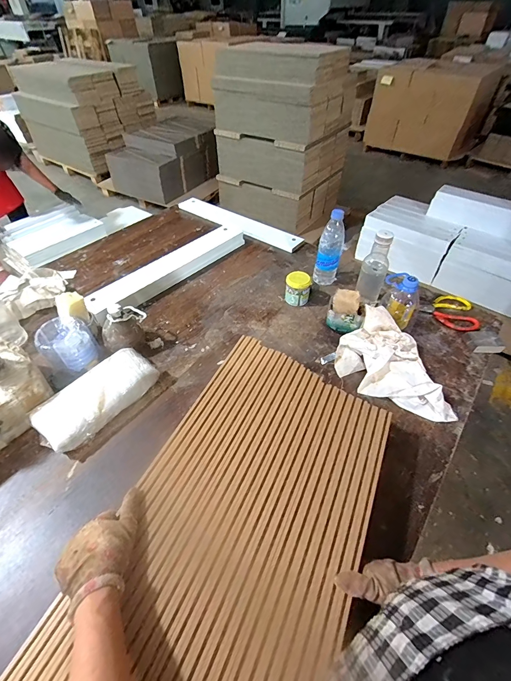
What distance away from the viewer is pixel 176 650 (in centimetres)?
36.5

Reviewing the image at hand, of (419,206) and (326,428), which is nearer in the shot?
(326,428)

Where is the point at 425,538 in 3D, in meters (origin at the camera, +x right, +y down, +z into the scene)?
(0.634, 0.739, 1.182)

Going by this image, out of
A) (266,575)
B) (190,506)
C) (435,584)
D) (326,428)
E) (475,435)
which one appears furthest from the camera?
(475,435)

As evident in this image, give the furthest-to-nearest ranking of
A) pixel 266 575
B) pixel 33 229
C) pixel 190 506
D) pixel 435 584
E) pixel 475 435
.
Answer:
pixel 33 229, pixel 475 435, pixel 190 506, pixel 266 575, pixel 435 584

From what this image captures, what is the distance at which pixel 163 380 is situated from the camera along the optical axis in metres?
0.700

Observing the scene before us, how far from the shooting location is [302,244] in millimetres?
1065

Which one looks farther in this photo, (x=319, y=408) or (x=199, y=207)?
(x=199, y=207)

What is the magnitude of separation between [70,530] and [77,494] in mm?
56

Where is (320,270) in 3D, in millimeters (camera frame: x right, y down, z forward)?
(184, -199, 906)

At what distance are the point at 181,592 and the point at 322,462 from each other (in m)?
0.261

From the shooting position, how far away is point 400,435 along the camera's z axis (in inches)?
24.05

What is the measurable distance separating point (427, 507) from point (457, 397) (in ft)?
0.830

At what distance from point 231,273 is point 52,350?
0.516 m

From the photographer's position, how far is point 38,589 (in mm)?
460

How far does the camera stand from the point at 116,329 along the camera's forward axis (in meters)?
0.701

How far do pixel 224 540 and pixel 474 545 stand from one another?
1193mm

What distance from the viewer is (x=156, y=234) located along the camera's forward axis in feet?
3.606

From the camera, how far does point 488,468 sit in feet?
4.320

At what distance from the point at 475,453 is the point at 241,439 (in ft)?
4.256

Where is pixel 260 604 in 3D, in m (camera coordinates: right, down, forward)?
(0.007, 0.330, 0.398)

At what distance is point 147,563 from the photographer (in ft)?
1.367

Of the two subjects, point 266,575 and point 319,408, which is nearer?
point 266,575
